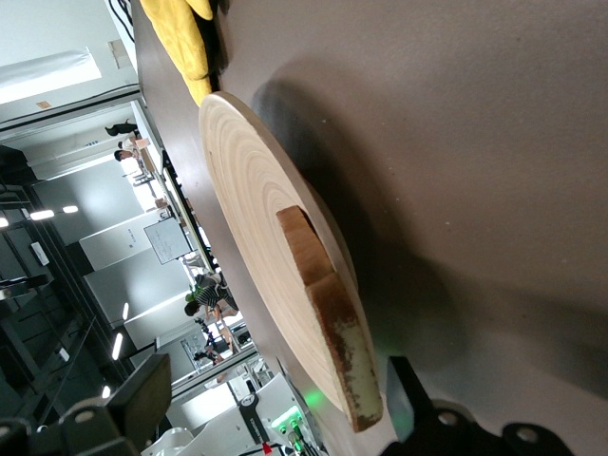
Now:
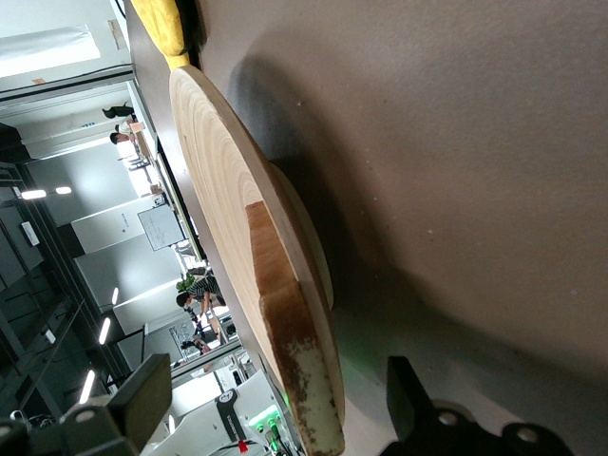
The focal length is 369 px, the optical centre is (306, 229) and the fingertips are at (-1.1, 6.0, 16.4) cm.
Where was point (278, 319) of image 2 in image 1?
[324, 303]
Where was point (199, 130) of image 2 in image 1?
[225, 146]
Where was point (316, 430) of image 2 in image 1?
[360, 396]
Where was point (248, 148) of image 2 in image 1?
[287, 162]
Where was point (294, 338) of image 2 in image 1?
[338, 318]
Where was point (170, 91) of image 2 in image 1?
[197, 113]
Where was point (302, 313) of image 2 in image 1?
[343, 297]
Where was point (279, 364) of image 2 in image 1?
[328, 340]
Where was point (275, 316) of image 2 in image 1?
[321, 301]
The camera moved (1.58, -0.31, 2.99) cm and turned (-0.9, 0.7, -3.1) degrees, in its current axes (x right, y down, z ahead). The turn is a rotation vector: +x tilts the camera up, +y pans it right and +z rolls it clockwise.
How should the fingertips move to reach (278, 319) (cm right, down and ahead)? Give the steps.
Same point in image 1: (324, 303)
Lens distortion: small
With the camera's turn undone = (324, 303) rotated by (0.9, -0.7, 3.1) degrees = (316, 298)
Parallax in x = 316 − 278 = 38 px
Pixels from centre = 316 − 306 = 10 px
Depth = (focal length × move right − pixels from centre × move ahead) / parallax = (369 × 1.58 − 10 × 2.99) / 38 = (583.02 − 29.9) / 38 = 553.12 / 38 = 14.6 cm
Right of the camera = (x − centre x) × depth / focal length = (278 − 306) × 14.6 / 369 = -1.1 cm
Down from the camera = (y − centre y) × depth / focal length = (319 − 229) × 14.6 / 369 = 3.6 cm
Offset = (right, down, depth) − fingertips = (-1.1, 3.6, 14.6) − (-1.1, 6.0, 16.4) = (0.0, -2.4, -1.8) cm
Between the fingers? no
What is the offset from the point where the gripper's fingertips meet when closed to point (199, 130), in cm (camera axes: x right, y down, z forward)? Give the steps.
Same point in image 1: (225, 146)
Lens distortion: small
With the camera's turn undone = (225, 146) rotated by (0.9, -0.7, 3.1) degrees = (225, 135)
Parallax in x = 225 − 199 = 26 px
Pixels from centre = 225 − 306 = -81 px
Depth = (focal length × move right − pixels from centre × move ahead) / parallax = (369 × 1.58 − (-81) × 2.99) / 26 = (583.02 − (-242.19)) / 26 = 825.21 / 26 = 31.7 cm
Right of the camera = (x − centre x) × depth / focal length = (199 − 306) × 31.7 / 369 = -9.2 cm
Down from the camera = (y − centre y) × depth / focal length = (130 − 229) × 31.7 / 369 = -8.5 cm
Offset = (right, down, depth) − fingertips = (-9.2, -8.5, 31.7) − (-1.1, 6.0, 16.4) = (-8.1, -14.5, 15.3) cm
Between the fingers? no
